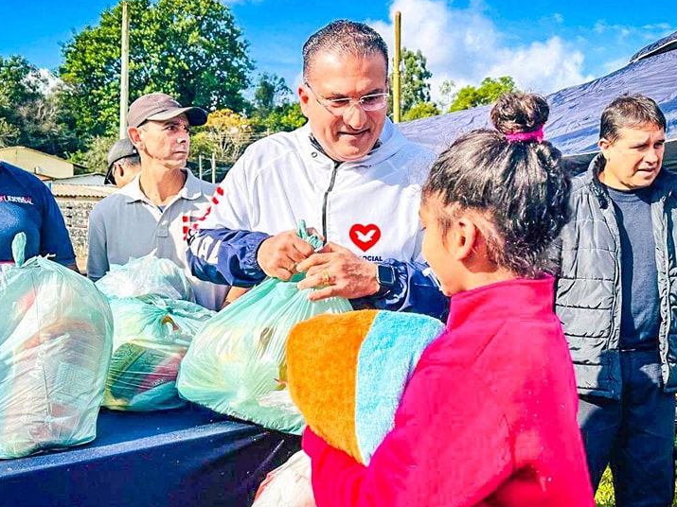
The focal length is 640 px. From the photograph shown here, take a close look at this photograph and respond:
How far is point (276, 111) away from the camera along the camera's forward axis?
59.8 metres

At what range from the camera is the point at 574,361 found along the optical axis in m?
2.43

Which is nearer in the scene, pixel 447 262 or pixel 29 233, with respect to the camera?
pixel 447 262

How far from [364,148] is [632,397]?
1577mm

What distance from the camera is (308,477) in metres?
1.12

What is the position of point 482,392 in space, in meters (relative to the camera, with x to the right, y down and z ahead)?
(0.19, 0.19, 0.87)

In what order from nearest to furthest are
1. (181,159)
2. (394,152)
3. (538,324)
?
(538,324), (394,152), (181,159)

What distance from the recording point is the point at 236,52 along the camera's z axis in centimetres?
5790

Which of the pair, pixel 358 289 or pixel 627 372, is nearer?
pixel 358 289

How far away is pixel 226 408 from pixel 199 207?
70.9 inches

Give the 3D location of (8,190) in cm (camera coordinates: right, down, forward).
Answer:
(-109, -21, 207)

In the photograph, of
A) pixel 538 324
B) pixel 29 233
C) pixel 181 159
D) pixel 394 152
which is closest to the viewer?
pixel 538 324

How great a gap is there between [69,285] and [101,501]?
1.39 ft

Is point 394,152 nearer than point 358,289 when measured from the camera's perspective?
No

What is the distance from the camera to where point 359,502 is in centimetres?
90

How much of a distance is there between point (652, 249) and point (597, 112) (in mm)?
3626

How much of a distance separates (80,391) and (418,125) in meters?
8.17

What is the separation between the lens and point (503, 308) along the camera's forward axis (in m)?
0.96

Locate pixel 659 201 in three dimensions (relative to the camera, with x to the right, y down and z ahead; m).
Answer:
(1.25, -0.20, 2.53)

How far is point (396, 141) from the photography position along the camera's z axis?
177cm

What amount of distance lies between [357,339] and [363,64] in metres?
0.82

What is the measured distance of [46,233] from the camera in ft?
7.11

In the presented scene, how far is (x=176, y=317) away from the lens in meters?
1.60
